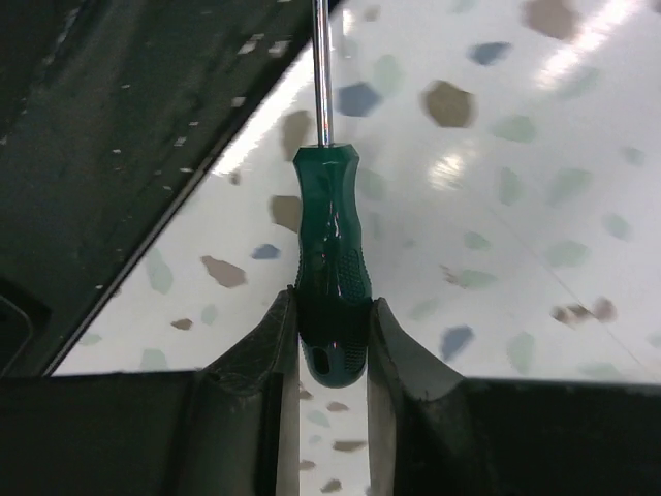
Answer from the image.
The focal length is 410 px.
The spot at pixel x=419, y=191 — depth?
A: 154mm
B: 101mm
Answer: A
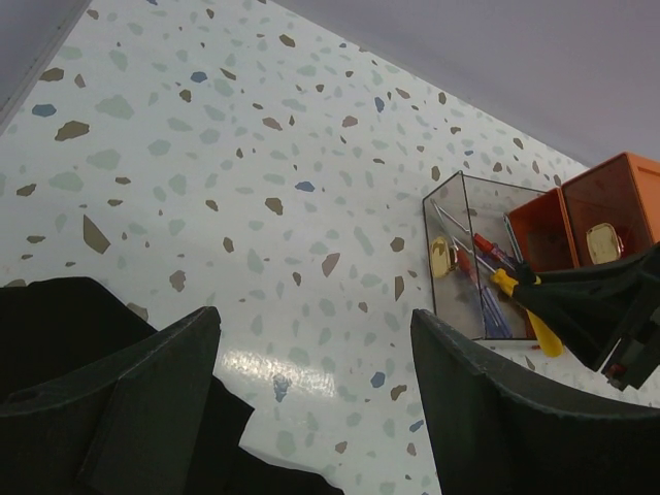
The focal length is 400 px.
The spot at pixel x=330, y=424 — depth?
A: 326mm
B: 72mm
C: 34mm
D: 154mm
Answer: A
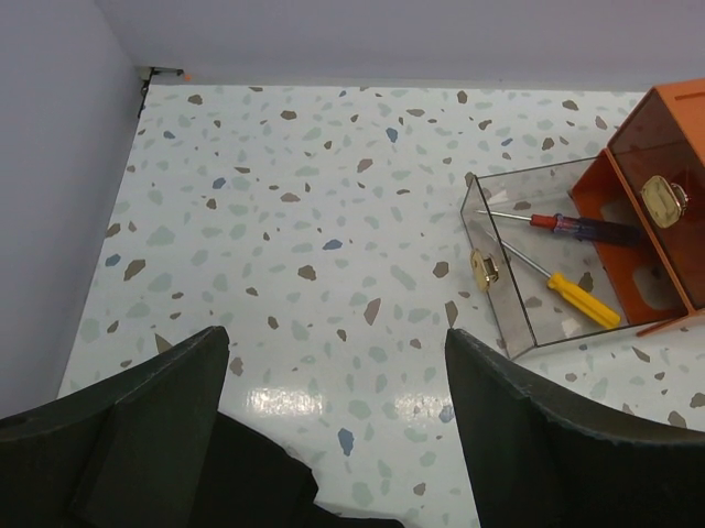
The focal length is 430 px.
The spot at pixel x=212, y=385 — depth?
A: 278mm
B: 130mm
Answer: B
